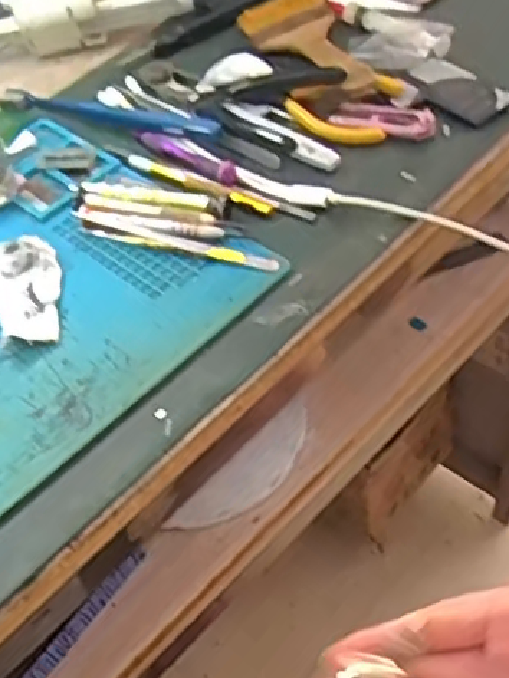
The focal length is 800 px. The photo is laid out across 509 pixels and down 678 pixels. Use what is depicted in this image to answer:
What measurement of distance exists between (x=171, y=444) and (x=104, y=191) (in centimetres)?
19.6

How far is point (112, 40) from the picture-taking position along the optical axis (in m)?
0.670

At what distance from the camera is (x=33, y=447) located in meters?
0.415

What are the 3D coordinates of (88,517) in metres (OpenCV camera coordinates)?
(-0.081, 0.087, 0.382)

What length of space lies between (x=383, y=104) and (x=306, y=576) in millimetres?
789

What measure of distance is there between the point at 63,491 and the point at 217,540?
162mm

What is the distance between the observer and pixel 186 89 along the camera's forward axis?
599 mm

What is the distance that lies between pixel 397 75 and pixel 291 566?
779 mm

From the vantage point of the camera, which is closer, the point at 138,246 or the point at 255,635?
the point at 138,246

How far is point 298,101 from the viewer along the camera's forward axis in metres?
0.564

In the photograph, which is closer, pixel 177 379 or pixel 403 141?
pixel 177 379

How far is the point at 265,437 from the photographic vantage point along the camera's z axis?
56.5 centimetres

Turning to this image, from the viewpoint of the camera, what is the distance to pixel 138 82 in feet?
1.998

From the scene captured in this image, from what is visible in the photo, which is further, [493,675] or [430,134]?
[430,134]

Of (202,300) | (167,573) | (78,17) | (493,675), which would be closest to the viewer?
(493,675)

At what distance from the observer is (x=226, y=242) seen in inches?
19.40

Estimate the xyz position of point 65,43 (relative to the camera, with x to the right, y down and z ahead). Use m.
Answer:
(-0.142, -0.218, 0.646)

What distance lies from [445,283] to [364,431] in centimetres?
14.6

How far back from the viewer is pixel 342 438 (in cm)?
57.6

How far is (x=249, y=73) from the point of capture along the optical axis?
1.925 ft

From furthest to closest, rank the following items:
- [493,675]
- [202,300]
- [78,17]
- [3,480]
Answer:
[78,17], [202,300], [3,480], [493,675]

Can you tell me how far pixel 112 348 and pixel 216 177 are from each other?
0.456ft

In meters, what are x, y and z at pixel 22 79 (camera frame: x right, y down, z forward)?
(-0.179, -0.197, 0.660)
